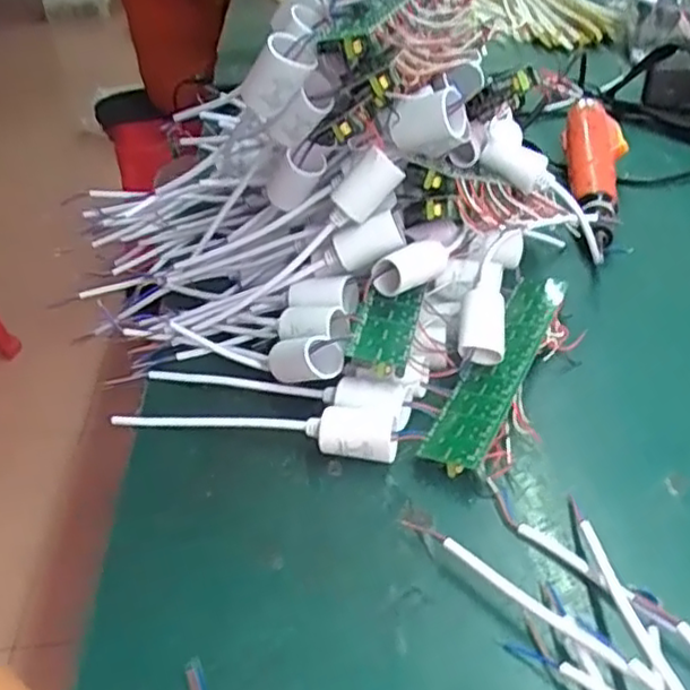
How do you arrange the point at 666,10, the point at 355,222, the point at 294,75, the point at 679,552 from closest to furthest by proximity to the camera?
the point at 679,552, the point at 294,75, the point at 355,222, the point at 666,10

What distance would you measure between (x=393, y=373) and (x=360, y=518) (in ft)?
0.29

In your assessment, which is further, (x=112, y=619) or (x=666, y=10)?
(x=666, y=10)

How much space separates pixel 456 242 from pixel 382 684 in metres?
0.29

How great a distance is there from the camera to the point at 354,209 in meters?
0.48

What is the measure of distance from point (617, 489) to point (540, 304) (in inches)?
6.23

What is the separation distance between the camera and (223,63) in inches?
48.30

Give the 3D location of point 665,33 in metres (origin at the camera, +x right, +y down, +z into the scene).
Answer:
(0.397, -0.386, 0.916)

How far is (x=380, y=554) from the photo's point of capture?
0.39 m

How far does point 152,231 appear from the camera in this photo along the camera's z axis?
0.69 metres

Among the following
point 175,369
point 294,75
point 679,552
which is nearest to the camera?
point 679,552

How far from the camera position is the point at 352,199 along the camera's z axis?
1.563 ft

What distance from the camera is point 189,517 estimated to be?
423 mm

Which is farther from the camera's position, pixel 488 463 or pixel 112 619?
pixel 488 463

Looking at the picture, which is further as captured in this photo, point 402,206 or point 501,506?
point 402,206

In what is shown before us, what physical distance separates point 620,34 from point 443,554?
0.90 meters

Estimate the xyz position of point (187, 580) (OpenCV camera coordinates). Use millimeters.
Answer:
(-83, 124, 389)

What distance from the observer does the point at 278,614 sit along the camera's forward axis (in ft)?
1.20

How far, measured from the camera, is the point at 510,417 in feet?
1.48

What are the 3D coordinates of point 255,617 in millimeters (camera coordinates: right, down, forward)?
(-45, 135, 366)

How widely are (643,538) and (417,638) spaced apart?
0.14m

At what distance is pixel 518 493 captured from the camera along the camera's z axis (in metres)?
0.42

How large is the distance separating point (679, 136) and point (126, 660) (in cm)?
70.1
